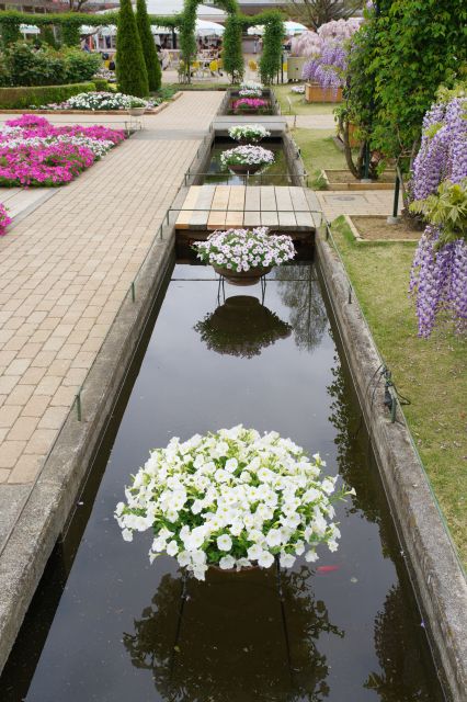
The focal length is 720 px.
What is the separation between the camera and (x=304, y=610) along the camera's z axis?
3.60 metres

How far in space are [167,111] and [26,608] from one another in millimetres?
21166

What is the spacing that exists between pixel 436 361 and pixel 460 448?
136cm

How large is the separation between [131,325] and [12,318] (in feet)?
4.03

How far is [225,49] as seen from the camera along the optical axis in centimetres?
2992

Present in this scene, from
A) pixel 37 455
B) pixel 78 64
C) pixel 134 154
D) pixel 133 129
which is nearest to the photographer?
pixel 37 455

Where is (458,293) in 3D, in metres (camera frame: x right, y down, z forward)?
(1.54, -0.39, 4.94)

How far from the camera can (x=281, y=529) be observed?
10.7 ft

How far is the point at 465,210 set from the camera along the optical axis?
4.07 meters

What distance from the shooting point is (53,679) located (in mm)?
3207

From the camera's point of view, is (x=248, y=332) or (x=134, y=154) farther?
(x=134, y=154)

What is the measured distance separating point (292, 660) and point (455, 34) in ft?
24.4

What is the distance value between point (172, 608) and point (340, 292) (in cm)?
406

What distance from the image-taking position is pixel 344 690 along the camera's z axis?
125 inches

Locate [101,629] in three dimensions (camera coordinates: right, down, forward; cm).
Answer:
(-63, 133, 347)

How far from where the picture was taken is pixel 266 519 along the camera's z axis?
325 cm

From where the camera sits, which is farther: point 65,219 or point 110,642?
point 65,219

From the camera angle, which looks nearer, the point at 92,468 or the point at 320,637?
the point at 320,637

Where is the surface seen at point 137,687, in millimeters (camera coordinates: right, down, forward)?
(-422, 1477, 3186)

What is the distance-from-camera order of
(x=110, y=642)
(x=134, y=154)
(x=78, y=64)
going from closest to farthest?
(x=110, y=642) → (x=134, y=154) → (x=78, y=64)

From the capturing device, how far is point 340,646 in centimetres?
340

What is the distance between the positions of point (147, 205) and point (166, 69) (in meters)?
31.2

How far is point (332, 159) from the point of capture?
14.5 meters
